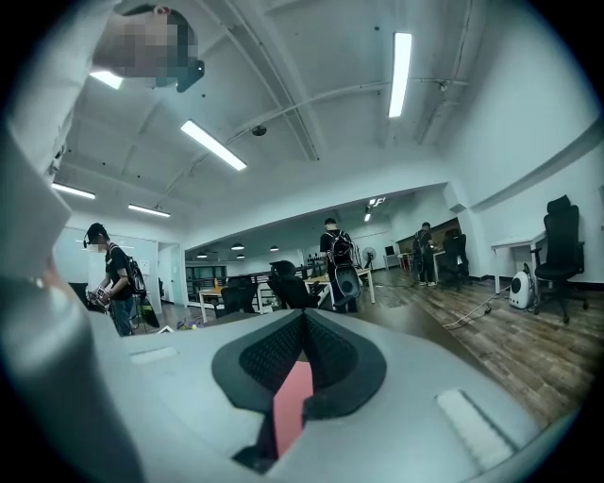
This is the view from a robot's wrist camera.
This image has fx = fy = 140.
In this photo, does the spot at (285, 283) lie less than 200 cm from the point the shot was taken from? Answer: yes
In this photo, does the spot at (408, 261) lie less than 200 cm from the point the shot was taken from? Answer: no
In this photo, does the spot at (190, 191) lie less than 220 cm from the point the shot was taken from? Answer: no
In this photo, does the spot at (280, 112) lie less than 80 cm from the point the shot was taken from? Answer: no
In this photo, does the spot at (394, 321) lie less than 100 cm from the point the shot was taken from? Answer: yes
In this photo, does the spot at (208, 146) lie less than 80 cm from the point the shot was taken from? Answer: no
